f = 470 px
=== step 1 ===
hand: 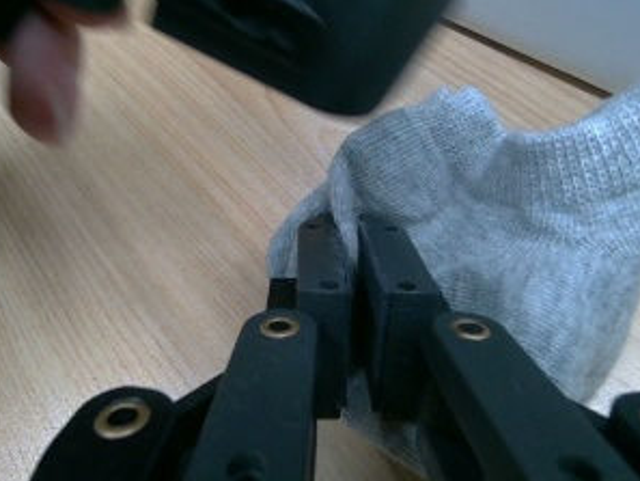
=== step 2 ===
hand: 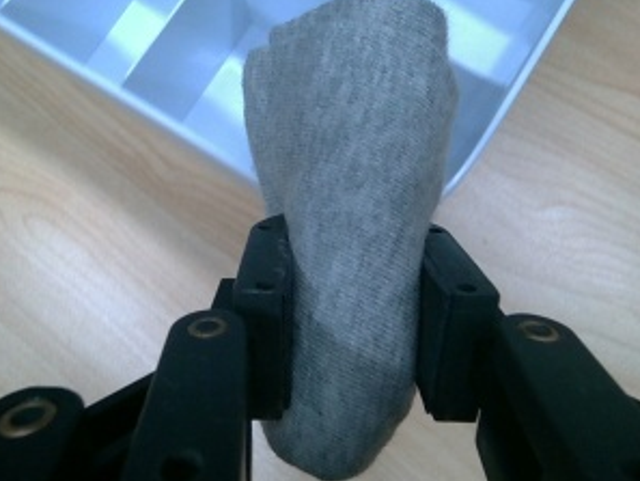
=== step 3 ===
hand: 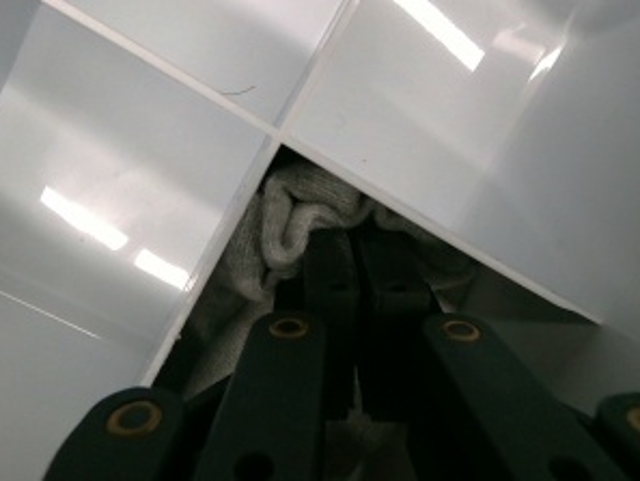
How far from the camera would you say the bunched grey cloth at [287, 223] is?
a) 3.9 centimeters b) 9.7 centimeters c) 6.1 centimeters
b
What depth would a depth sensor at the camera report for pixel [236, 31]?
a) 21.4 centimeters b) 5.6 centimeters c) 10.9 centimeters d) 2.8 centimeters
c
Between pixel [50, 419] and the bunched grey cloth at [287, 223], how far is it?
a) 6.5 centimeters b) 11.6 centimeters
a
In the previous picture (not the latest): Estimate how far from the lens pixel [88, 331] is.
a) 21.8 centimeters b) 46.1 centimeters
a
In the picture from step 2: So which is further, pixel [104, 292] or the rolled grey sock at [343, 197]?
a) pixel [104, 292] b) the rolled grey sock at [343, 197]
a
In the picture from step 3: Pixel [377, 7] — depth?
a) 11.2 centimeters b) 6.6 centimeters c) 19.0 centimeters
a
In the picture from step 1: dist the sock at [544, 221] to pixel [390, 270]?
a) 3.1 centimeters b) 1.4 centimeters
a
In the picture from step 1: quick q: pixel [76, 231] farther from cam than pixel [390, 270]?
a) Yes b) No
a
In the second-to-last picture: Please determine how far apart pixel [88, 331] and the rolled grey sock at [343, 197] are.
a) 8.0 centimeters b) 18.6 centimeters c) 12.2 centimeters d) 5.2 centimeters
b
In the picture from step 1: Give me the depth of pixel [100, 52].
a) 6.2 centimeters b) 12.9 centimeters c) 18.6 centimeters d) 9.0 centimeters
c
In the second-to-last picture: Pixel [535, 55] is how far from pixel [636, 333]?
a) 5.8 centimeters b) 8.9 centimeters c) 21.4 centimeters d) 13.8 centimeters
d
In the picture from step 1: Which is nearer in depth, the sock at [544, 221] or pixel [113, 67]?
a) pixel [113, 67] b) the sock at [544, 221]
b
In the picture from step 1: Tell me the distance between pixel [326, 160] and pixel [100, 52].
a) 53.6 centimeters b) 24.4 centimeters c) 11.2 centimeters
c
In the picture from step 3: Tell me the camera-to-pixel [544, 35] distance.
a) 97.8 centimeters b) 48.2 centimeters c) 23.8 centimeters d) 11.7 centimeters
d
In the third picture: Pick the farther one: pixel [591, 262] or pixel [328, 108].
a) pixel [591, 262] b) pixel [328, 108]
b
